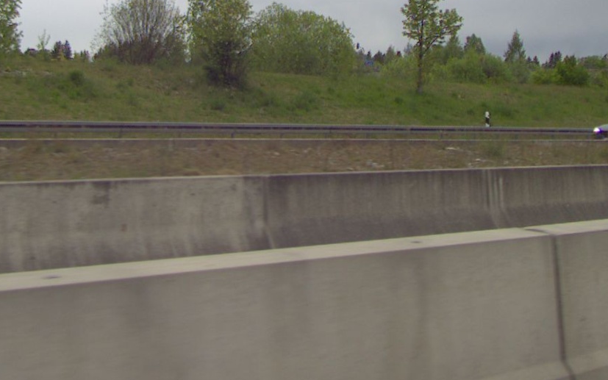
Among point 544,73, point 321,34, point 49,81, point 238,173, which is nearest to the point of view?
point 238,173

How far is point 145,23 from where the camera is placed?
35.2 meters

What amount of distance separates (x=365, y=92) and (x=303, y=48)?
5.83 meters

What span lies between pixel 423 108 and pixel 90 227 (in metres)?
34.6

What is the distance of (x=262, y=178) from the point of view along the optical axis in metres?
7.45

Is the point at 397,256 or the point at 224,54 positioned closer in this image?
the point at 397,256

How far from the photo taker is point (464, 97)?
149ft

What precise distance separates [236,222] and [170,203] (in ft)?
2.57

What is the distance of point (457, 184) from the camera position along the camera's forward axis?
30.5 feet

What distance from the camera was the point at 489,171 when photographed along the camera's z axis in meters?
9.69

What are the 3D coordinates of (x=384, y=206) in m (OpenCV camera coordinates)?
(0.88, 0.17, 8.50)

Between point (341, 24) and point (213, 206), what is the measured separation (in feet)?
153

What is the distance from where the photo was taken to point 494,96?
1930 inches

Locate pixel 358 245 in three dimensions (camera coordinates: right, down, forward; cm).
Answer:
(55, 57, 806)

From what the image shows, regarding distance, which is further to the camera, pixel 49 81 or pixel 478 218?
pixel 49 81

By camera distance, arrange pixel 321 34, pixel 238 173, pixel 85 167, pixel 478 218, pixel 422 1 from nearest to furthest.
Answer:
pixel 85 167, pixel 238 173, pixel 478 218, pixel 422 1, pixel 321 34

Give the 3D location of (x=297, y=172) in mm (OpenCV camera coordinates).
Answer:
(-94, -192, 8081)

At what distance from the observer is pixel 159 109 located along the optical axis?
91.8ft

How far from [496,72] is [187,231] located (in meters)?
67.6

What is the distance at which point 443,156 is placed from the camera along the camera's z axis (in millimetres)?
10210

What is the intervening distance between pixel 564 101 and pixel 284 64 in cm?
2201

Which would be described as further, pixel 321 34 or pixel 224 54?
pixel 321 34

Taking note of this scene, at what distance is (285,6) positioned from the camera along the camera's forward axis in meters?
52.4
